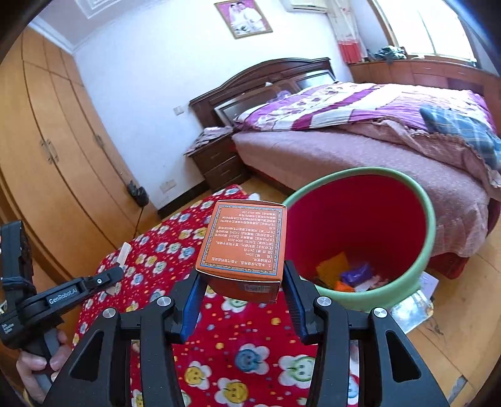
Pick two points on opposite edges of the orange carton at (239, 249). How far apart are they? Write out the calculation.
Actual size ≈ 4.3 cm
Opposite edges: (201, 244), (284, 255)
Apparent size = √((284 − 201)² + (255 − 244)²) = 84 px
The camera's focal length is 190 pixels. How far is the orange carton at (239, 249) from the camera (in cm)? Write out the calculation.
Depth = focal length × actual size ÷ apparent size = 190 × 4.3 ÷ 84 = 9.7 cm
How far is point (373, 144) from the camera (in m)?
0.591
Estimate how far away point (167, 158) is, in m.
1.871
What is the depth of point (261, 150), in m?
1.254
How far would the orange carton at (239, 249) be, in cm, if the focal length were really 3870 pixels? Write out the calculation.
Depth = focal length × actual size ÷ apparent size = 3870 × 4.3 ÷ 84 = 198.1 cm
